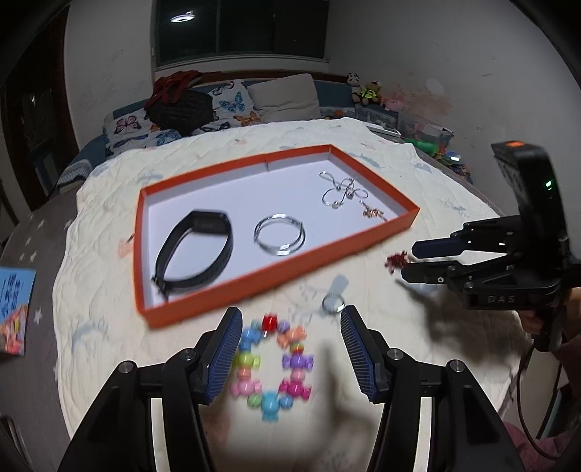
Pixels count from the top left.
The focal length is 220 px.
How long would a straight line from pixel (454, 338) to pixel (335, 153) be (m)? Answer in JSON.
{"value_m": 0.325}

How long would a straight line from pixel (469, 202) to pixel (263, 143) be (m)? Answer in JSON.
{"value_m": 0.419}

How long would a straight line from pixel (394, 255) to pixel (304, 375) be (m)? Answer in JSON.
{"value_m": 0.154}

